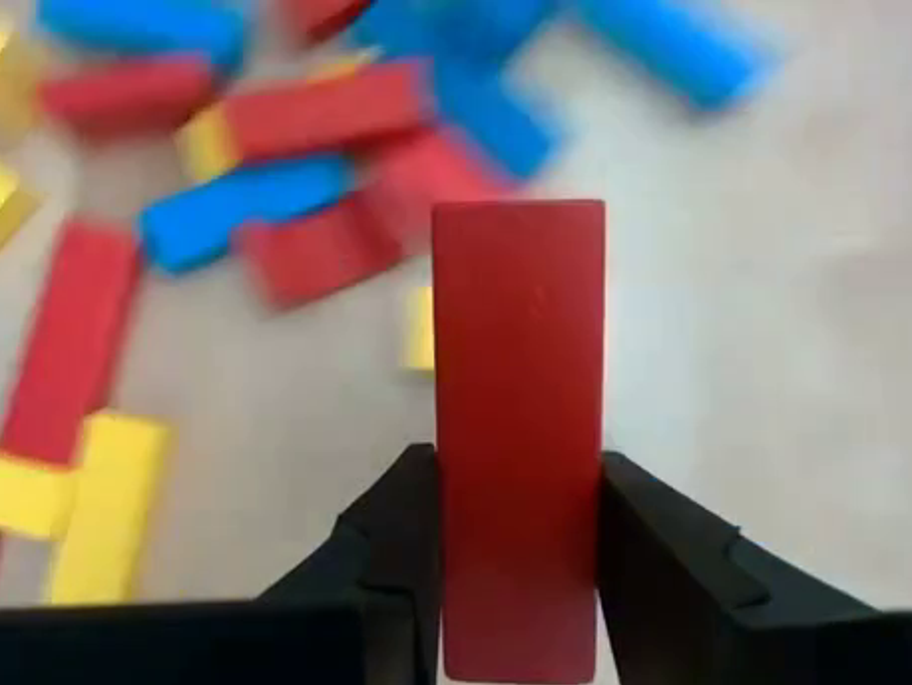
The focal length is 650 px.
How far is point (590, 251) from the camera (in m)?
0.087
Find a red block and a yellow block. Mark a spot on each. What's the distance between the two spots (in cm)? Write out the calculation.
Red block: pixel (516, 251), depth ≈ 8.7 cm
Yellow block: pixel (128, 441), depth ≈ 23.2 cm
Difference across the image ≈ 13.7 cm
Depth difference = 23.2 − 8.7 = 14.5 cm
Straight-line distance = √(difference across the image² + depth difference²) = √(13.7² + 14.5²) = 19.9 cm
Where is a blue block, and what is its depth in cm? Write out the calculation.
Pixel: (273, 192)
Edge pixels: (143, 247), (351, 166)
Apparent size = √((351 − 143)² + (247 − 166)²) = 223 px
Physical size ≈ 8.3 cm
Depth = focal length × physical size ÷ apparent size = 650 × 8.3 ÷ 223 = 24.2 cm
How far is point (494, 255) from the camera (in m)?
0.087
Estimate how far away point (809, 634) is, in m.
0.047
